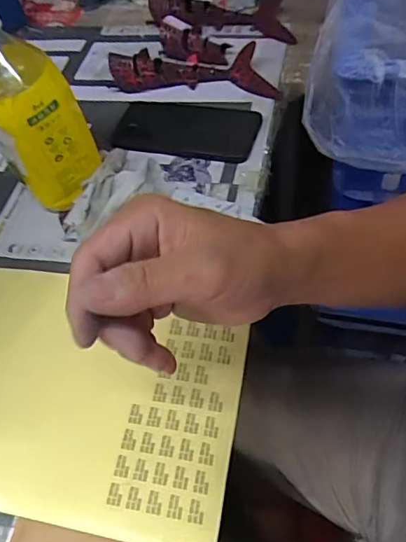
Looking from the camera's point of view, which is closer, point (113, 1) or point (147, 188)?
point (147, 188)

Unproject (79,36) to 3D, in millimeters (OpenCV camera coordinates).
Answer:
(-180, -341, 732)

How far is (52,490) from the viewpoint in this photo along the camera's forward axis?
1.203 ft

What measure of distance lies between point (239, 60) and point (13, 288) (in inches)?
15.00

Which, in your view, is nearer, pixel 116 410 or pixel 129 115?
pixel 116 410

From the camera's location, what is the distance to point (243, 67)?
61.7 centimetres

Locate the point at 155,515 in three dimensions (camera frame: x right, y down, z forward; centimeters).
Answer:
(-3.3, 17.1, 34.9)

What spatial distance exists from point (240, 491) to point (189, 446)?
47.6cm

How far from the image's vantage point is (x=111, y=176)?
48.6 centimetres

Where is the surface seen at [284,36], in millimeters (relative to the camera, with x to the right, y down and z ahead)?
(106, -307, 670)

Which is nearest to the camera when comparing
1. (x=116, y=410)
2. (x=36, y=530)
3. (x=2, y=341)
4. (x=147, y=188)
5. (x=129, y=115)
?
(x=36, y=530)

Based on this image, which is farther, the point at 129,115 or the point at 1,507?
the point at 129,115

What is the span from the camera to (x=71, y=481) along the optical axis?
1.210 feet

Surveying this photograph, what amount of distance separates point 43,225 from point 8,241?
3.9cm

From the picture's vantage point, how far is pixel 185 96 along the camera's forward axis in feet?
2.04

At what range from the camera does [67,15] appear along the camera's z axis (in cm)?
77.6

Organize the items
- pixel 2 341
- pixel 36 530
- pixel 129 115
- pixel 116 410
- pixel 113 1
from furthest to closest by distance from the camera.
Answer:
pixel 113 1 → pixel 129 115 → pixel 2 341 → pixel 116 410 → pixel 36 530

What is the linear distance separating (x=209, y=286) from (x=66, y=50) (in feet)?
2.02

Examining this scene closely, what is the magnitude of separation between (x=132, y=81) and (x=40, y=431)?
0.43 m

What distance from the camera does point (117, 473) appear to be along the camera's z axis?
1.205ft

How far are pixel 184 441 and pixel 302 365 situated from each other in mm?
303

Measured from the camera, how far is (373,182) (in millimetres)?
592

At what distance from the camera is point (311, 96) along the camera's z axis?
0.52 m
